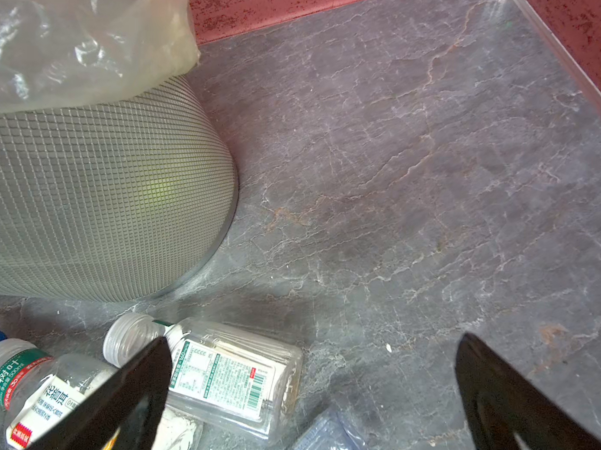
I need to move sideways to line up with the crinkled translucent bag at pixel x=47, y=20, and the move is 8.7 cm to the left.
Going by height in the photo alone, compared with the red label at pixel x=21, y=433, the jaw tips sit higher.
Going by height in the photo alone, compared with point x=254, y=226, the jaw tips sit lower.
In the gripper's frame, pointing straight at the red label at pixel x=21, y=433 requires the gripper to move down.
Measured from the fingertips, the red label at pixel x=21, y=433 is 26.5 cm away.
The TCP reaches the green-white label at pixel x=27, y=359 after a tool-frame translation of 24.6 cm to the left, 15.4 cm down and 10.6 cm forward.
